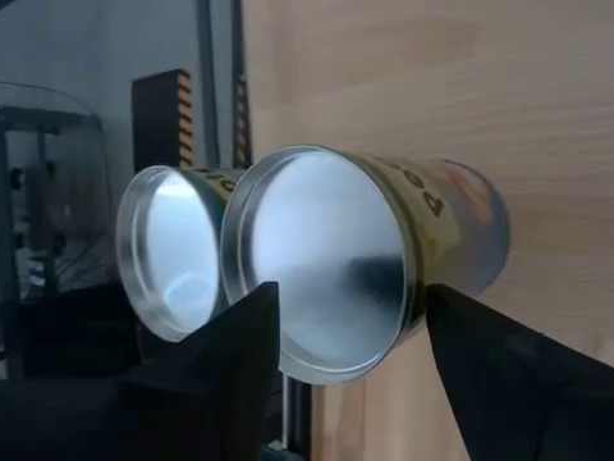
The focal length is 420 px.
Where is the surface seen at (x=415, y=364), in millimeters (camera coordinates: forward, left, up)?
(366, -97, -120)

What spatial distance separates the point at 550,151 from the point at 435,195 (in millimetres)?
70

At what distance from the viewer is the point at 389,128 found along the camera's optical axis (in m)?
0.200

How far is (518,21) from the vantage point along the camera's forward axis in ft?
0.528

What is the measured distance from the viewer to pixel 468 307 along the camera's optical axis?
0.088 meters

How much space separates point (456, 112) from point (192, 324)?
0.139m

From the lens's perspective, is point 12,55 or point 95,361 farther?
point 12,55

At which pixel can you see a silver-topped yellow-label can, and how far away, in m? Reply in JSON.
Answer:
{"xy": [353, 261], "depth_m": 0.110}

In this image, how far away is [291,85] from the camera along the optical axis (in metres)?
0.238

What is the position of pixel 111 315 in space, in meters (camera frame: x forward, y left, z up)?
(2.263, 1.048, -0.458)

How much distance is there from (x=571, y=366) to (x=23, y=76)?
3.511m

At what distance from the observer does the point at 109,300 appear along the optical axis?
2.270 meters

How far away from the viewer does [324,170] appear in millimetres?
113

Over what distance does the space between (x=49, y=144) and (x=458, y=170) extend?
272.0cm

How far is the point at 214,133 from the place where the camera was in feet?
0.848

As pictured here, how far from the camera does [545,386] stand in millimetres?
59

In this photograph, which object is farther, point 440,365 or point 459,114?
point 459,114
